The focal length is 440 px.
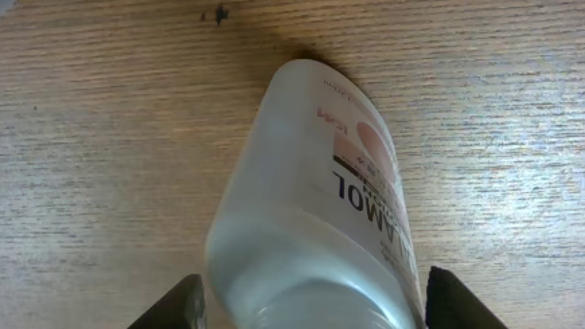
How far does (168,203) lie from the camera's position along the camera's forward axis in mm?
195

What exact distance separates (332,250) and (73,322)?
0.210 m

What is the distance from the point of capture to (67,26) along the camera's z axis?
0.515 feet

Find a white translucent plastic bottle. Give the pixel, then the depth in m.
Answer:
[303,208], 0.089 m

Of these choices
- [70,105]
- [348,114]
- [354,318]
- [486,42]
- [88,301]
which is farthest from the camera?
[88,301]

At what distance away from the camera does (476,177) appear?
0.589 ft

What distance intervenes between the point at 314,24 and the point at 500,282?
150mm

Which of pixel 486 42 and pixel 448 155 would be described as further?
pixel 448 155

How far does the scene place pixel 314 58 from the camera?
15.8 cm

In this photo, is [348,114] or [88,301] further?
[88,301]

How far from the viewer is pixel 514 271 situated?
0.669ft

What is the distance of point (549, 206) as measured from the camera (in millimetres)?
185

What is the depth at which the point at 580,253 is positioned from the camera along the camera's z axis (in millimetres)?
196

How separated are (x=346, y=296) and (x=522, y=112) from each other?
0.122 meters

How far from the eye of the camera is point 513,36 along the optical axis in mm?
150

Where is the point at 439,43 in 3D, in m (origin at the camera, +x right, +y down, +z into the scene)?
(0.052, -0.043, 0.153)

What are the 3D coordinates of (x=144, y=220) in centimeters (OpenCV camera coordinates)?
(-6.7, 2.5, 20.1)

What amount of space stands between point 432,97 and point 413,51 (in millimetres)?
20
